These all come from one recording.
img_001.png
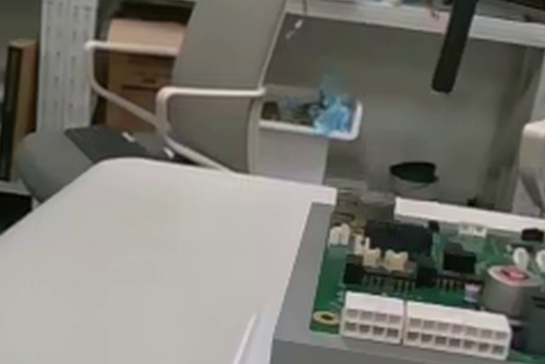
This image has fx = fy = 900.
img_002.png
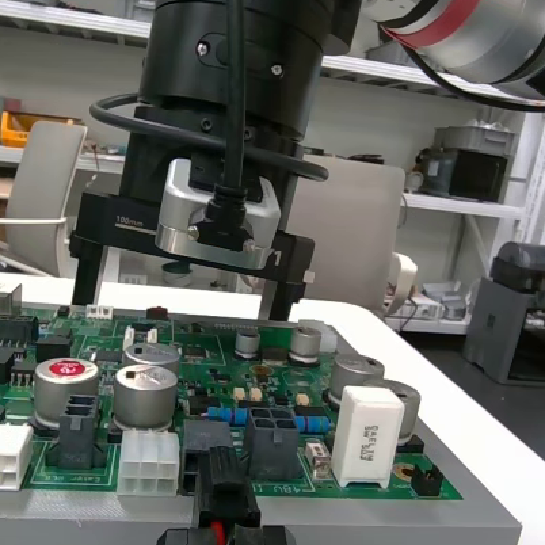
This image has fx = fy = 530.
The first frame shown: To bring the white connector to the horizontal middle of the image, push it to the left.
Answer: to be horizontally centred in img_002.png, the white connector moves right.
